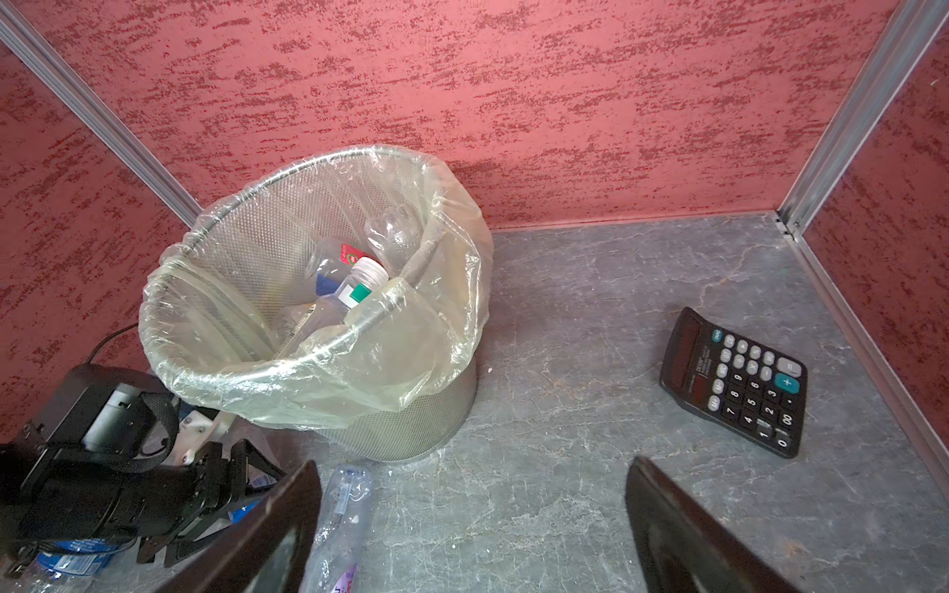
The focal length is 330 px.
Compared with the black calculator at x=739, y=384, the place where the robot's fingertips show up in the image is lower.
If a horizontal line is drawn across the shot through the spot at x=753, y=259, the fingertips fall below it.
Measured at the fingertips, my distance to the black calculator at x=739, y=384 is 43.3 cm.
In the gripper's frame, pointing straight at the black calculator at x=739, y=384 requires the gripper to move down.
